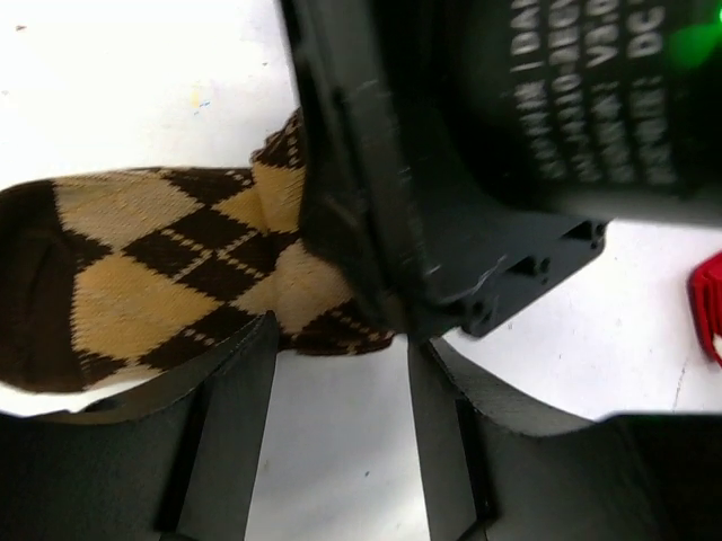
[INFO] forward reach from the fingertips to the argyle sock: 0.5 inches
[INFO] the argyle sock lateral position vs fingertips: left: 2.8 inches
